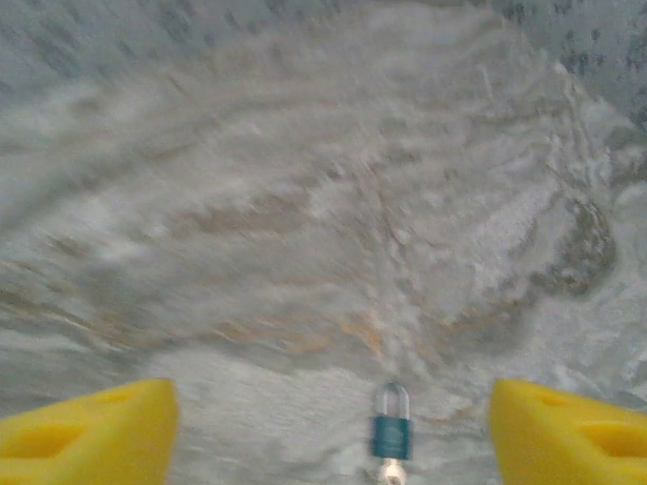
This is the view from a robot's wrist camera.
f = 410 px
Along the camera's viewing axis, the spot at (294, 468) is 26.0 cm out.
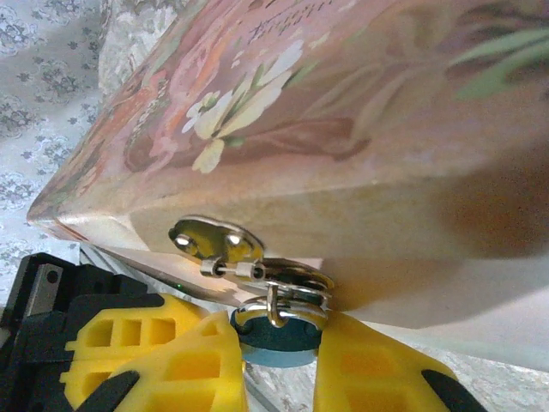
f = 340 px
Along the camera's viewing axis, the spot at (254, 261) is 7.2 cm out.
